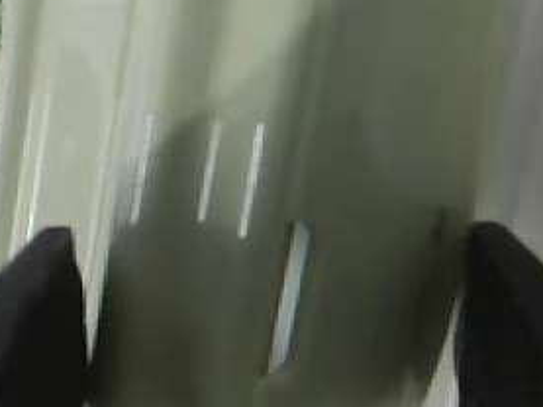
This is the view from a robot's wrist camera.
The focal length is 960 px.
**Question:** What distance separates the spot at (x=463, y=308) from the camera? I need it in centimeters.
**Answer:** The spot at (x=463, y=308) sits about 11.2 cm away.

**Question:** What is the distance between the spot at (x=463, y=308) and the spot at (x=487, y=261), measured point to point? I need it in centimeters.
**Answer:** ~0.8 cm

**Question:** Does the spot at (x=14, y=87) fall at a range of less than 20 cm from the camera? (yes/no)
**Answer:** yes

